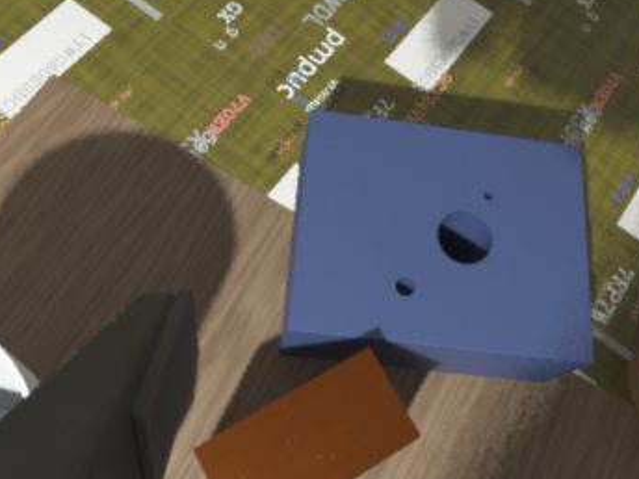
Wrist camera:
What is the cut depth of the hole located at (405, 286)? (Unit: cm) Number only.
1.4

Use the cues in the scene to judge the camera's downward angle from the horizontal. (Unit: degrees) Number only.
69

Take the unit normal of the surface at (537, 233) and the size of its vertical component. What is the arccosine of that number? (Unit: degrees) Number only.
0

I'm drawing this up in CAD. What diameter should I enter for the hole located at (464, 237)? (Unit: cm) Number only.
2.5

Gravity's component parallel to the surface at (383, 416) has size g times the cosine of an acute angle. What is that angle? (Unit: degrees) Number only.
90

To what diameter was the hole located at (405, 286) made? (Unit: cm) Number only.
0.8

